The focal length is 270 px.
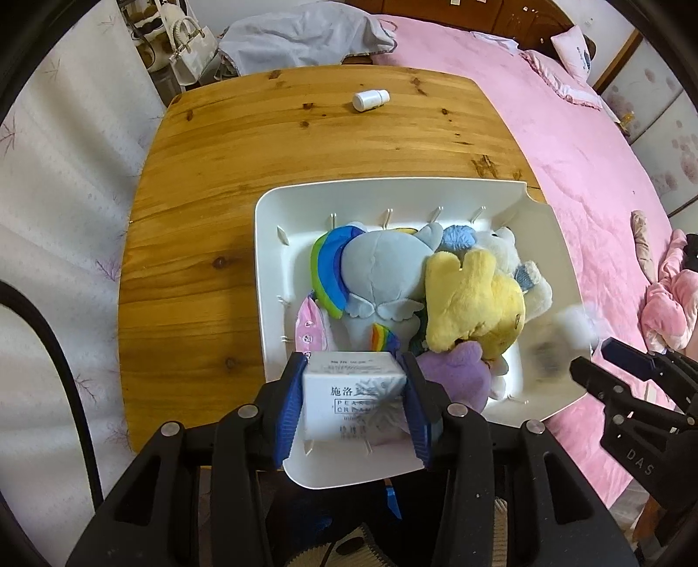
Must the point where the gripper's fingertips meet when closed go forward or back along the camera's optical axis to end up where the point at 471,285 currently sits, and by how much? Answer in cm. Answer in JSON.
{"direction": "forward", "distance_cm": 4.3}

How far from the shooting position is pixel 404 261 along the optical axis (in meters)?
0.212

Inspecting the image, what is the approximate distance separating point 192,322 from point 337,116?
35.9 centimetres

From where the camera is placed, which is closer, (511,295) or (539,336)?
(511,295)

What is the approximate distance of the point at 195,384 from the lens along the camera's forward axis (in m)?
0.250

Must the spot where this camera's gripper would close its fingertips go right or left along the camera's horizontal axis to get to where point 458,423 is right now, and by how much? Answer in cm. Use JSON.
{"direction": "right", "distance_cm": 3.3}

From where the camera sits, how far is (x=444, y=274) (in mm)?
193

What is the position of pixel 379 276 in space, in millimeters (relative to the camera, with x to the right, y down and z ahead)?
(24, -11, 217)

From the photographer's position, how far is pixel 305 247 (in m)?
0.276

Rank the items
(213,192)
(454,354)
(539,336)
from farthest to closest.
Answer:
1. (213,192)
2. (539,336)
3. (454,354)

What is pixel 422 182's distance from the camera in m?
0.232

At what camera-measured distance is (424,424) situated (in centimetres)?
7.1

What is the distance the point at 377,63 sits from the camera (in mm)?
653

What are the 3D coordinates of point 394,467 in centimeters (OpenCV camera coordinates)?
(3.4, 13.5, 16.9)

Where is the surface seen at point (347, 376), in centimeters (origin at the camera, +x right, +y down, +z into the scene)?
(-0.1, 3.4, 10.0)

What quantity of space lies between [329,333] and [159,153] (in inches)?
16.56

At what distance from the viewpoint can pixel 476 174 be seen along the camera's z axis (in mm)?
338

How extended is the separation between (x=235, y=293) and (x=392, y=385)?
23.0 cm

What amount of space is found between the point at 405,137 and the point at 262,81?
1.030 ft

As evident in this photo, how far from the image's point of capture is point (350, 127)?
348 mm

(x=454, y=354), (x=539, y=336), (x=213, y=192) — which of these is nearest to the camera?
(x=454, y=354)

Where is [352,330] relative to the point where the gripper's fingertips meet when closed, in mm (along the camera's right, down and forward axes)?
(2, 2, 107)

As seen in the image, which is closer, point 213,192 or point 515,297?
point 515,297

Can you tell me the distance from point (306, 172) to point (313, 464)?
0.327 m

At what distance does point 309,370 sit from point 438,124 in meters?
0.432

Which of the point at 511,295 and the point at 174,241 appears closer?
the point at 511,295

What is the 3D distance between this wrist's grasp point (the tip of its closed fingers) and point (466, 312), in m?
0.094
